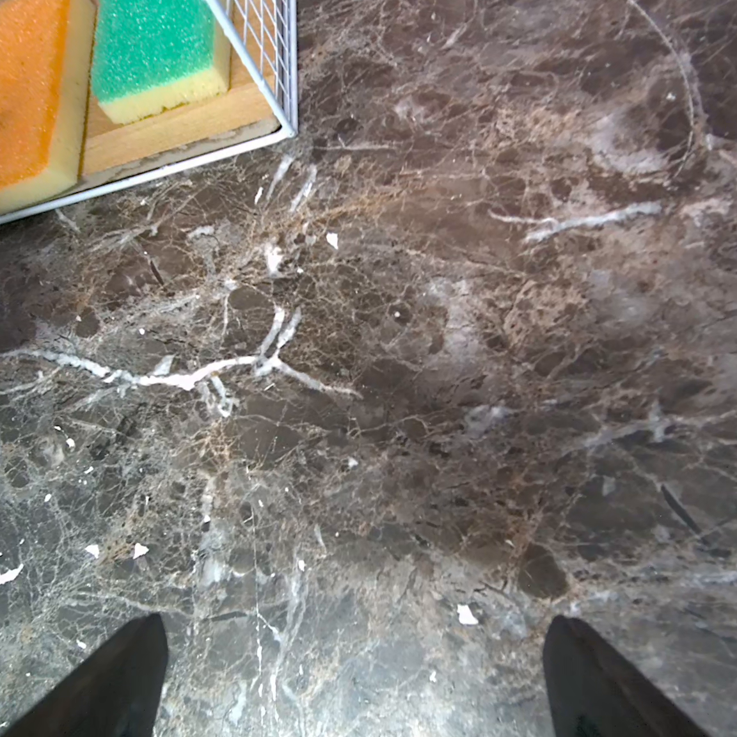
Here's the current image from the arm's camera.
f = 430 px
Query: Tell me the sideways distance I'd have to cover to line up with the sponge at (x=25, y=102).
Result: 7 inches left
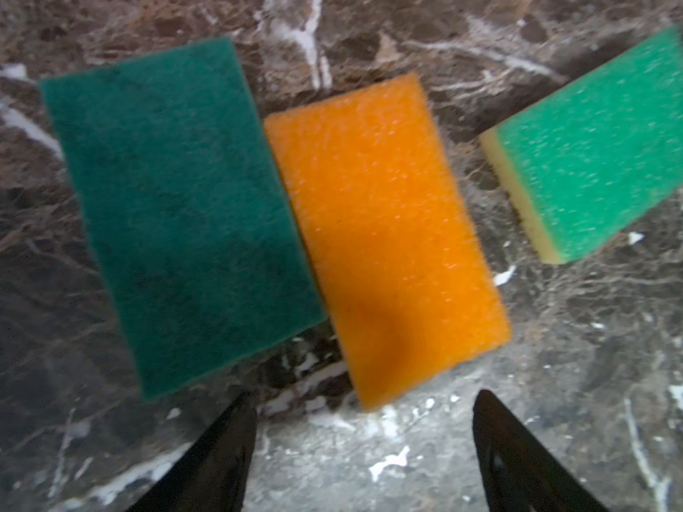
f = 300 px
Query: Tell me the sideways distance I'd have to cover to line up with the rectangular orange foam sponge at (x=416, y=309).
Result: 1 inch right
